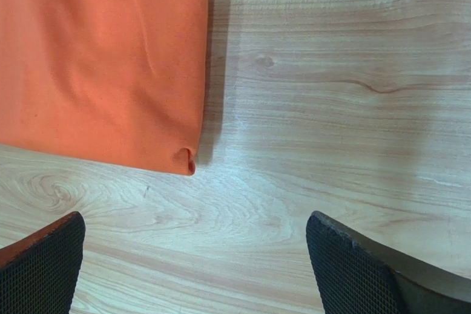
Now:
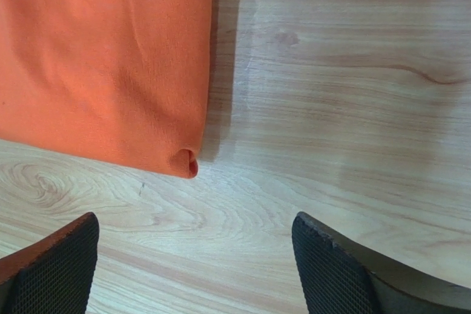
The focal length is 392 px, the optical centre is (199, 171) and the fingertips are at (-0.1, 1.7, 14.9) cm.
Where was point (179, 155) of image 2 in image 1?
[180, 153]
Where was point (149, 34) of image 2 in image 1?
[159, 57]
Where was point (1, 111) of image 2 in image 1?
[32, 123]
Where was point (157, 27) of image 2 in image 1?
[165, 52]
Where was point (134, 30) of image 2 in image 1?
[147, 54]
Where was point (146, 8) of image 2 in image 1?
[157, 38]
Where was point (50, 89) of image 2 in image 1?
[77, 102]
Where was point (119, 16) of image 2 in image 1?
[135, 44]
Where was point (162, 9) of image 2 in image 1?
[169, 38]
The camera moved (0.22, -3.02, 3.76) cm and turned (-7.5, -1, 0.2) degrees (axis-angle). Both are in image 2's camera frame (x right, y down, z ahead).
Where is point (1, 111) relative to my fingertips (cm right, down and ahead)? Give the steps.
Match in image 1: (32, 123)
Lens distortion: small
Corrected for the turn = (32, 123) rotated by (7.5, 1, -0.2) degrees = (36, 71)
Disparity in y = 71 − 111 = -40 px
Pixels from centre = 71 − 171 = -100 px
Depth = (focal length × move down − pixels from centre × move ahead) / disparity = (392 × (-3.02) − (-100) × 3.76) / (-40) = (-1183.84 − (-376)) / (-40) = -807.84 / (-40) = 20.2 cm
Right of the camera = (x − centre x) × depth / focal length = (1 − 199) × 20.2 / 392 = -10.2 cm
Down from the camera = (y − centre y) × depth / focal length = (111 − 171) × 20.2 / 392 = -3.1 cm
From the fingertips = (right, down, depth) − fingertips = (-10.2, -3.1, 20.2) − (-0.1, 1.7, 14.9) = (-10.1, -4.8, 5.3) cm
Is that point where the fingertips would close? no
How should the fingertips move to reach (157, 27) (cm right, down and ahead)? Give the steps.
Match in image 1: (165, 52)
Lens distortion: small
Corrected for the turn = (165, 52) rotated by (7.5, 1, -0.2) degrees = (170, -6)
Disparity in y = -6 − 27 = -33 px
Pixels from centre = -6 − 171 = -177 px
Depth = (focal length × move down − pixels from centre × move ahead) / disparity = (392 × (-3.02) − (-177) × 3.76) / (-33) = (-1183.84 − (-665.52)) / (-33) = -518.32 / (-33) = 15.7 cm
Right of the camera = (x − centre x) × depth / focal length = (157 − 199) × 15.7 / 392 = -1.7 cm
Down from the camera = (y − centre y) × depth / focal length = (27 − 171) × 15.7 / 392 = -5.8 cm
From the fingertips = (right, down, depth) − fingertips = (-1.7, -5.8, 15.7) − (-0.1, 1.7, 14.9) = (-1.6, -7.5, 0.8) cm
Is that point where the fingertips would close? no
